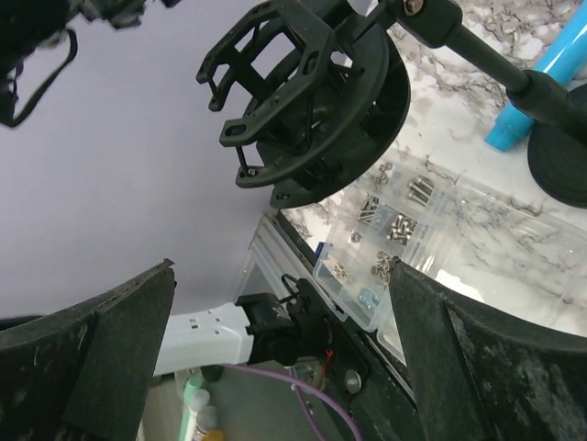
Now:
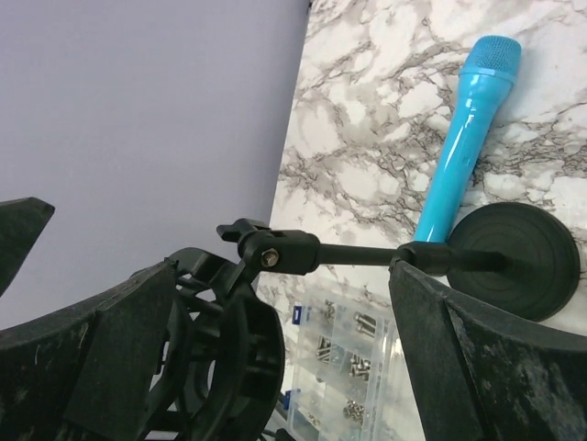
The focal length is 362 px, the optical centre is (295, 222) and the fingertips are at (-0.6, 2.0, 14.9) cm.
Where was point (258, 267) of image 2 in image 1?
[397, 14]
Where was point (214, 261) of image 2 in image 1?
[344, 7]
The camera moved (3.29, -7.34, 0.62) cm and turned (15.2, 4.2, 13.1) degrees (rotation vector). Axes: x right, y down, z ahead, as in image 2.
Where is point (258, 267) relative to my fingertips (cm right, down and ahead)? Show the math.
Match in image 1: (397, 14)
Lens distortion: small
Corrected for the turn = (397, 14) rotated by (-15.2, -4.2, -13.1) degrees = (326, 116)
Shift in y = 116 - 267 = -151 px
Pixels from centre = 116 - 222 = -106 px
Depth = (focal length × move down - pixels from centre × move ahead) / shift = (362 × (-7.34) - (-106) × 0.62) / (-151) = (-2657.08 - (-65.72)) / (-151) = -2591.36 / (-151) = 17.2 cm
Right of the camera = (x - centre x) × depth / focal length = (258 - 295) × 17.2 / 362 = -1.8 cm
Down from the camera = (y - centre y) × depth / focal length = (267 - 222) × 17.2 / 362 = 2.1 cm
From the fingertips = (right, down, depth) - fingertips = (-1.8, 2.1, 17.2) - (-0.6, 2.0, 14.9) = (-1.2, 0.1, 2.3) cm
Would closing now pinch that exact spot? no
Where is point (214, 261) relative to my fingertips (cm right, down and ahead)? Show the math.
Match in image 1: (344, 7)
Lens distortion: small
Corrected for the turn = (344, 7) rotated by (-15.2, -4.2, -13.1) degrees = (279, 119)
Shift in y = 119 - 261 = -142 px
Pixels from centre = 119 - 222 = -103 px
Depth = (focal length × move down - pixels from centre × move ahead) / shift = (362 × (-7.34) - (-103) × 0.62) / (-142) = (-2657.08 - (-63.86)) / (-142) = -2593.22 / (-142) = 18.3 cm
Right of the camera = (x - centre x) × depth / focal length = (214 - 295) × 18.3 / 362 = -4.1 cm
Down from the camera = (y - centre y) × depth / focal length = (261 - 222) × 18.3 / 362 = 2.0 cm
From the fingertips = (right, down, depth) - fingertips = (-4.1, 2.0, 18.3) - (-0.6, 2.0, 14.9) = (-3.5, 0.0, 3.4) cm
Would closing now pinch that exact spot? no
